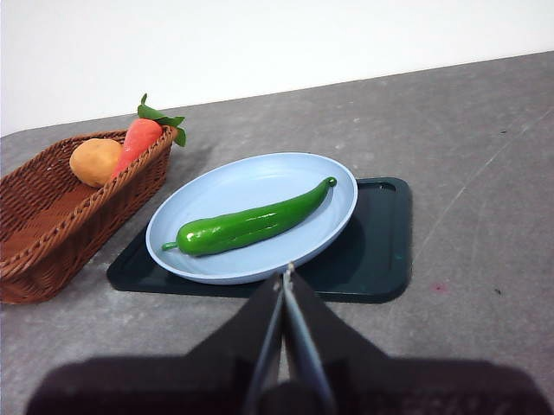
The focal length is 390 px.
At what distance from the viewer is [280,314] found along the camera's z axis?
11.2 cm

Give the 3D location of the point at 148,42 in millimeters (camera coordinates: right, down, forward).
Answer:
(-260, -314, 752)

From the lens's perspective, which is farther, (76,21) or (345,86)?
(76,21)

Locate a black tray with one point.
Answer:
(380, 251)

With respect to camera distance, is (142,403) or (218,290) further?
(218,290)

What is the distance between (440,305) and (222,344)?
0.218 metres

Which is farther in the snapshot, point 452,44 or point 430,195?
point 452,44

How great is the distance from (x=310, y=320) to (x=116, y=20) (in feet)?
2.671

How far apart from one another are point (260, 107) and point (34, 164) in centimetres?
36.3

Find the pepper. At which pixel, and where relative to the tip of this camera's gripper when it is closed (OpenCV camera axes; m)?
[251, 225], offset (-0.028, -0.009, 0.204)

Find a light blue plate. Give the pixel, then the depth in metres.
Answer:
[260, 182], 0.436 metres

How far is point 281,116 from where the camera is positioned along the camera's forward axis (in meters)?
0.640

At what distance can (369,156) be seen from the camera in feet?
1.506

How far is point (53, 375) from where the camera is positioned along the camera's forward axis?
0.180ft

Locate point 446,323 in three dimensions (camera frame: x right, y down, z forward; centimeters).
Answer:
(10.3, 7.5, 25.0)

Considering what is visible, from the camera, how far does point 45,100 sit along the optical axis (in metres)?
0.870

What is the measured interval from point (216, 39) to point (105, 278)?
520 mm

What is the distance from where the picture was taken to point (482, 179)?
1.221ft

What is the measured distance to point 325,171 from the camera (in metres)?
0.401

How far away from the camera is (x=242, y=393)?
0.219 ft

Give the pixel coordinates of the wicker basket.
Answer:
(53, 225)
